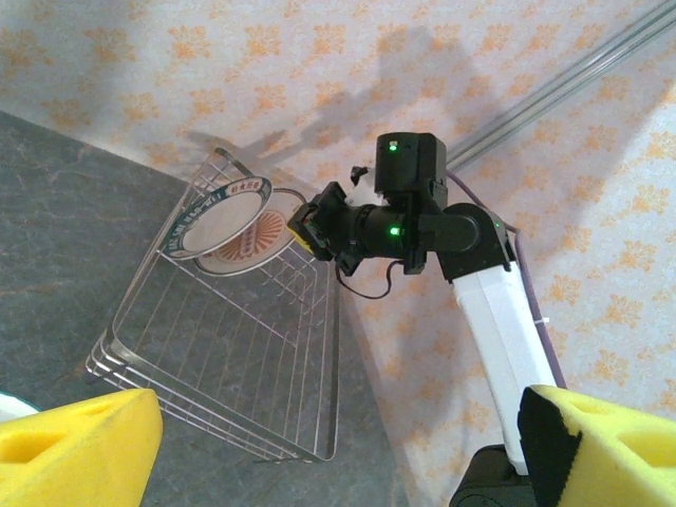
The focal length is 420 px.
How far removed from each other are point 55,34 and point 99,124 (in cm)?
13.3

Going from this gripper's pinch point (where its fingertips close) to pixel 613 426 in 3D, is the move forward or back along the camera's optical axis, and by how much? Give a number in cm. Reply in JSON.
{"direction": "back", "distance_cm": 2.4}

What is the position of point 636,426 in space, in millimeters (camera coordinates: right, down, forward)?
(52, 29, 70)

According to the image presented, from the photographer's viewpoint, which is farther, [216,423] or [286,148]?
[286,148]

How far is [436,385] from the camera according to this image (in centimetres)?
83.9

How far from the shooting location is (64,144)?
578mm

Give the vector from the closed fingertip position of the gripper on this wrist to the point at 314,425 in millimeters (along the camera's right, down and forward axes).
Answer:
(-31, 242, 577)

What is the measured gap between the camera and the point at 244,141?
2.299ft

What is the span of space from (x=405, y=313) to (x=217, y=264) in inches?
18.88

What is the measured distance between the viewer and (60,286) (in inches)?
18.59

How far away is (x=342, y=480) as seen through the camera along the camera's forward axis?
659 millimetres

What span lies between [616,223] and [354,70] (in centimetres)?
51.1

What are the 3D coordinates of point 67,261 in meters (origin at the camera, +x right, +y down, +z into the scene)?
(-0.319, 0.008, 0.494)

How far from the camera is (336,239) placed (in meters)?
0.470

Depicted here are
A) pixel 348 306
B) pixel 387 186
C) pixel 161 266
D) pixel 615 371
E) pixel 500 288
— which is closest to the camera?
pixel 500 288

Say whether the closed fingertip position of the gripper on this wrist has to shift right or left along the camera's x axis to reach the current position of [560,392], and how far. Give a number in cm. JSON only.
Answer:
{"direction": "right", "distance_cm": 4.6}

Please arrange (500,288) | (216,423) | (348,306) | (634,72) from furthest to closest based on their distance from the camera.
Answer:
(348,306) → (634,72) → (216,423) → (500,288)

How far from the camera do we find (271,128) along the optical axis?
693 millimetres

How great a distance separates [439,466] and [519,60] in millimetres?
765

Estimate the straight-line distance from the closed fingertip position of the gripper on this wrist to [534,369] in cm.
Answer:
32.0

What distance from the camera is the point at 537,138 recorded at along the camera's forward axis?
812 mm

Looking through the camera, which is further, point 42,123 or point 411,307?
point 411,307

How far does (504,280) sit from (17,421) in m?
0.354

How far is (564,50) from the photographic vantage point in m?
0.731

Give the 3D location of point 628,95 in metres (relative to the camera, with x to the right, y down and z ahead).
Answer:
(0.523, -0.281, 0.727)

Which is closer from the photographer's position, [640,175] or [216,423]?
[216,423]

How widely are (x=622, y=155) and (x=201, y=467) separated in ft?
2.685
